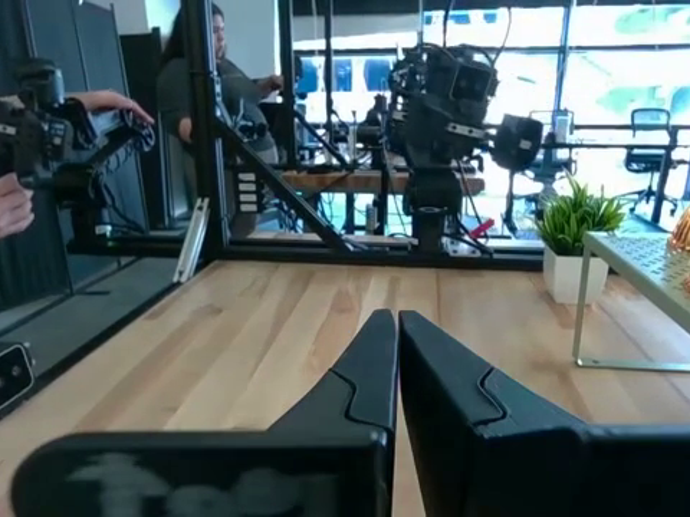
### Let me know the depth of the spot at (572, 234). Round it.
57 centimetres

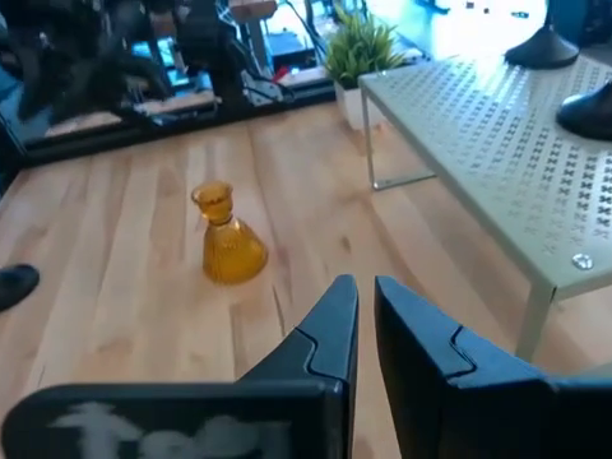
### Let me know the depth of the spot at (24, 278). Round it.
47 centimetres

